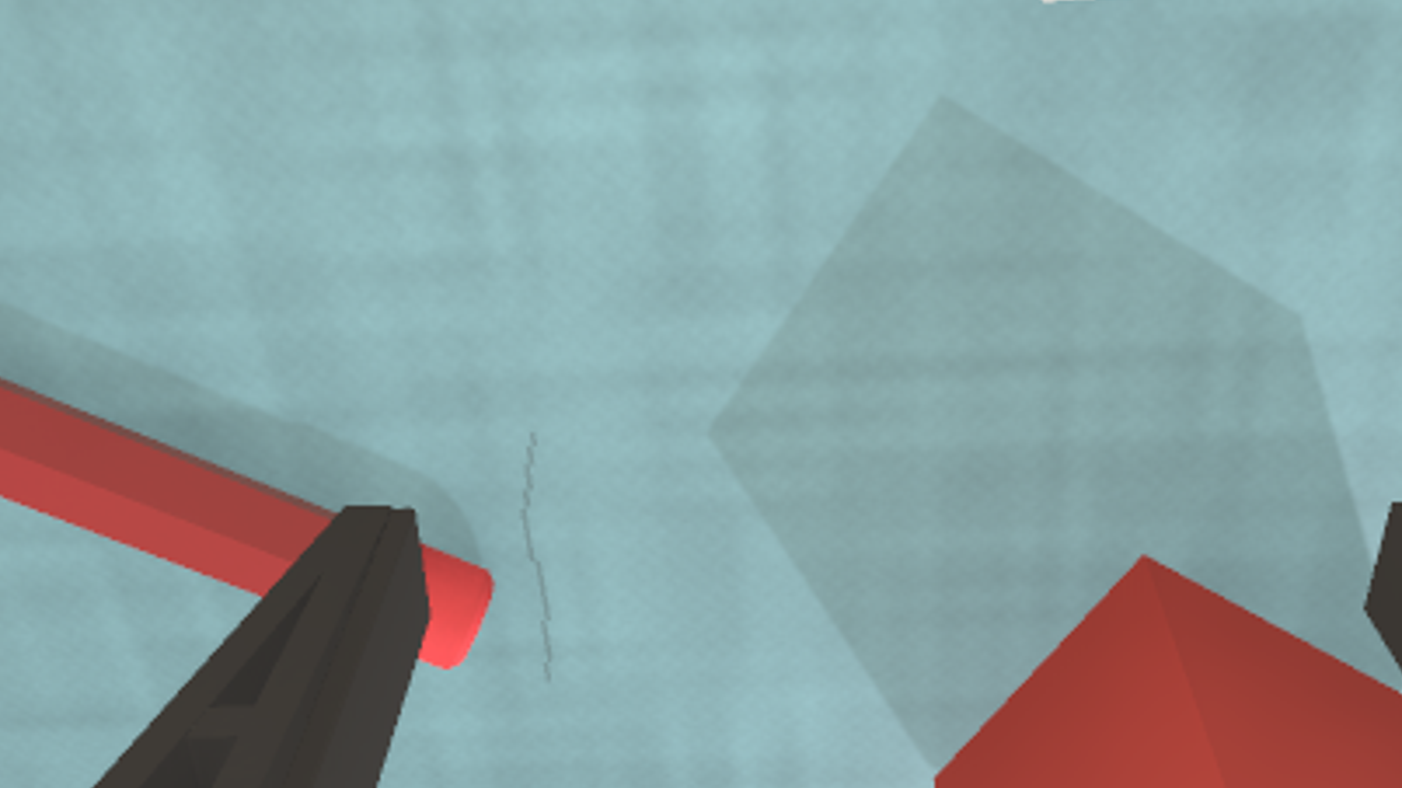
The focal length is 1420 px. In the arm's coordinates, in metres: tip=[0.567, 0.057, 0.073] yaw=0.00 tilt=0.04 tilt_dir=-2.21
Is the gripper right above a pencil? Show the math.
Pencil: at (8, 437)
Going straight down, the gripper lands at: (872, 287)
Gap right in the picture ≈ -0.080 m
Gap up in the picture ≈ -0.011 m
Picture right, in the arm's axes = (cos(yaw), sin(yaw)) = (cos(0.00), sin(0.00)) = (1.000, 0.000)
Picture up, in the arm's axes = (-sin(yaw), cos(yaw)) = (0.000, 1.000)
Move = gap right · picture right + gap up · picture up = -0.080 · (1.000, 0.000) + (-0.011) · (0.000, 1.000) = (-0.080, -0.011) m
Target = tip + move = (0.567, 0.057) + (-0.080, -0.011) = (0.487, 0.046) m
Length of the move = √((-0.080)² + (-0.011)²) = 0.081 m
Lined up (within 0.02 m)? 0.081 ≥ 0.02, so no
